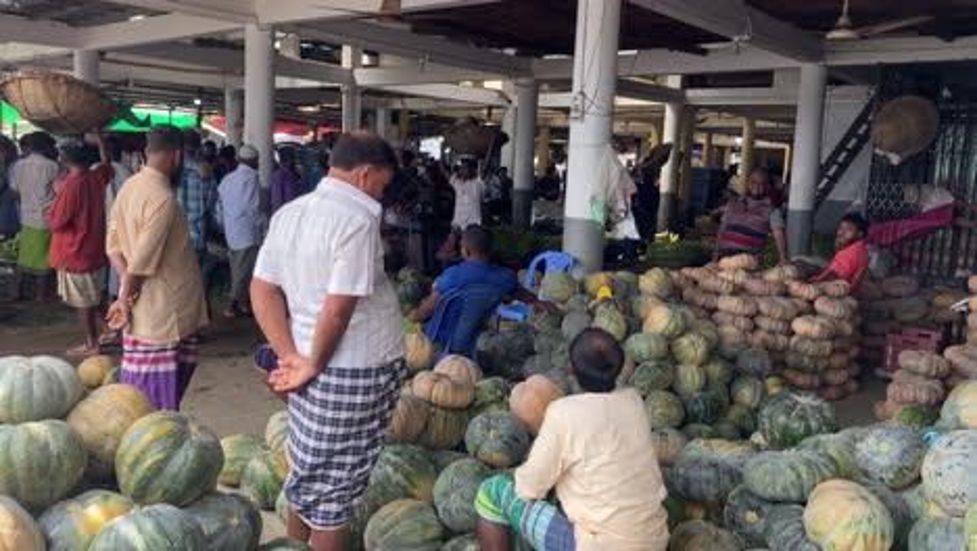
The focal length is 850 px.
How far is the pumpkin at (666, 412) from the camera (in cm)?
489.5
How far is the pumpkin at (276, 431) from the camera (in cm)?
413.3
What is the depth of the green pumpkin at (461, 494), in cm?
350.8
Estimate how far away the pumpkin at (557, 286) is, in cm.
655.5
